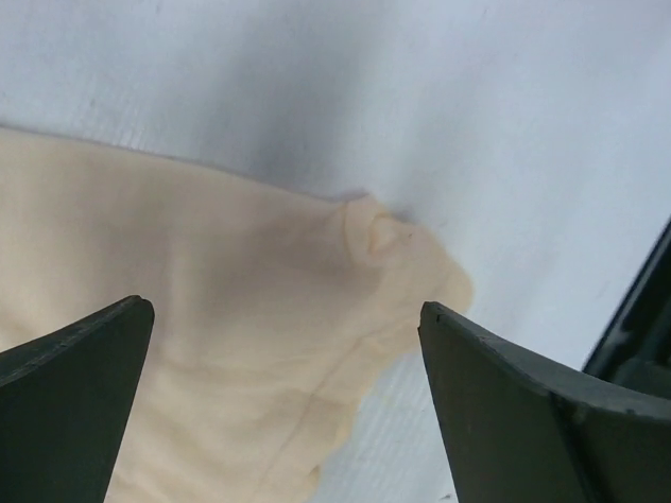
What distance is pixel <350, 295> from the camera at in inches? Depth: 7.9 in.
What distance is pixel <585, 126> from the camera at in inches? Depth: 8.7 in.
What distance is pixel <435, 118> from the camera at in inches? Depth: 7.7 in.
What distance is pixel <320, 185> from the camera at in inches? Depth: 7.3 in.
